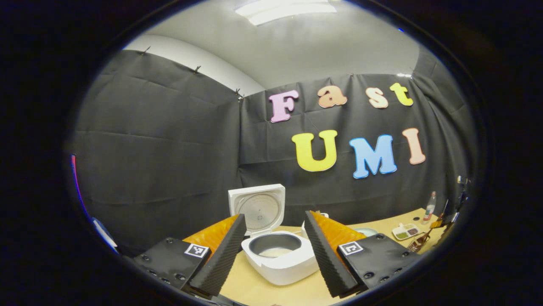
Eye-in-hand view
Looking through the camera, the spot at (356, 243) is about 6.1 cm away.
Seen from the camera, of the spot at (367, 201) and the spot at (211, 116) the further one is the spot at (211, 116).
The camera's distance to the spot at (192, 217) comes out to 73.3 cm.
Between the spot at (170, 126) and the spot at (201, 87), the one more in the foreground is the spot at (170, 126).
